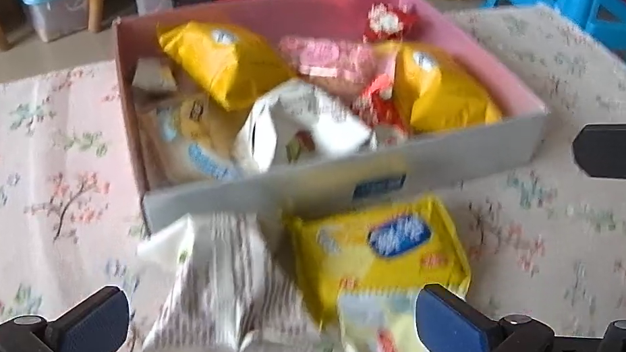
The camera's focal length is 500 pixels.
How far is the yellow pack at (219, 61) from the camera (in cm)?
33.1
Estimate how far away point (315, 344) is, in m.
0.224
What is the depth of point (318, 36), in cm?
41.8
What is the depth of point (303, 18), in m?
0.405
